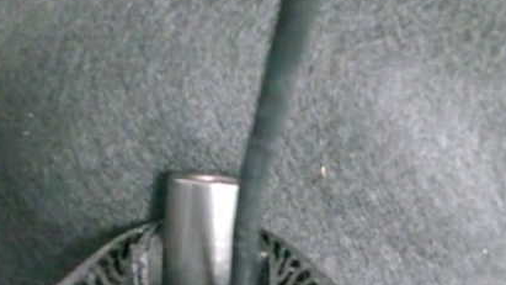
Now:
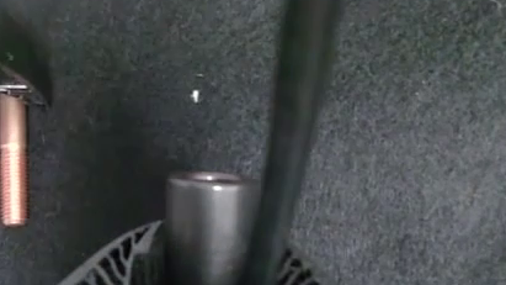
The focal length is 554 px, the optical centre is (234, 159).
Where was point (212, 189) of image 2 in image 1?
moved
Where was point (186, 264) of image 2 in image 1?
moved
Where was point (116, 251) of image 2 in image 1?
on the gripper
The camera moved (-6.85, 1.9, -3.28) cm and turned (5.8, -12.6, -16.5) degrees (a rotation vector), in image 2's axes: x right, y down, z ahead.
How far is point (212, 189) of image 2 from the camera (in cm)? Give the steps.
Same point in image 1: it moved, so can't triangulate
Estimated depth: about 10.9 cm
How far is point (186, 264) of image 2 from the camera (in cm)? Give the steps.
Same point in image 1: it moved, so can't triangulate
Estimated depth: about 11.2 cm
